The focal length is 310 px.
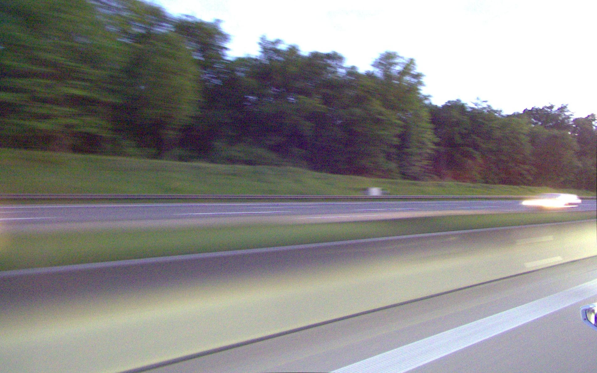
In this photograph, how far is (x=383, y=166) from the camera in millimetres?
53072

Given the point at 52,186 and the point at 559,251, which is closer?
the point at 559,251

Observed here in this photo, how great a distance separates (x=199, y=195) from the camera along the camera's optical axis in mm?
26886

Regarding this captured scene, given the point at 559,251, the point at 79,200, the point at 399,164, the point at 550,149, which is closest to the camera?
the point at 559,251

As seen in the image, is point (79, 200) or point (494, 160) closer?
point (79, 200)

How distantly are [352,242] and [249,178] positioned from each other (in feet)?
103

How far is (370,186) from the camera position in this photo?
4207 centimetres

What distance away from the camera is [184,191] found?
91.1 ft

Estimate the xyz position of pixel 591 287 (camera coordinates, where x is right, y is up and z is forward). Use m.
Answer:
(4.67, -1.52, 4.92)

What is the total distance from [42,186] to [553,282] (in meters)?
29.4

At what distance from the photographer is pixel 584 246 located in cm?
748

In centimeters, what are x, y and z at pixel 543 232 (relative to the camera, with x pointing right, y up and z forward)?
(521, -89, 655)

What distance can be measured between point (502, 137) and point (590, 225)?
247ft

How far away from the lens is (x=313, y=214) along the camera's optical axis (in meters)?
17.3

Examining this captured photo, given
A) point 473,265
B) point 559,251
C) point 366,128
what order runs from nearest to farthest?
point 473,265
point 559,251
point 366,128

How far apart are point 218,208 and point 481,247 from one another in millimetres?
17874

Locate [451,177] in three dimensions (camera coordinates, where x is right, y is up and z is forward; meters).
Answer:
(32.60, 2.40, 66.47)

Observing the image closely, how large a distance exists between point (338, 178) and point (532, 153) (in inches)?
2482

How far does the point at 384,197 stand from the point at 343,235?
35.9m

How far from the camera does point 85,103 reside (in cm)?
3997

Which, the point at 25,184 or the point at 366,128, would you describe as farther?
the point at 366,128

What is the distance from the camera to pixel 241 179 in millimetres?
33140

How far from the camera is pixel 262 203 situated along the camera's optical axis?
89.3 ft
